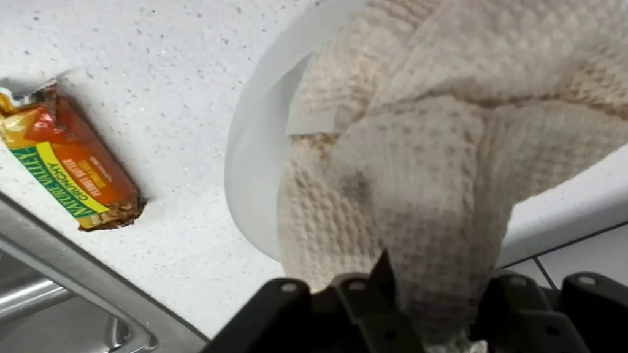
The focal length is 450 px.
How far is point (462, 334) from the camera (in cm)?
13.0
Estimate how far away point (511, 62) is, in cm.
11.4
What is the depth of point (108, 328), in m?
0.461
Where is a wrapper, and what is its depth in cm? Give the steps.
Position in the image: (75, 165)
Edges: (7, 77), (116, 227)
Span in the image = √((116 - 7)² + (227 - 77)²) = 185 px
Physical span ≈ 10.8 cm
Depth = focal length × physical span / span in the image = 450 × 10.8 / 185 = 26.3 cm
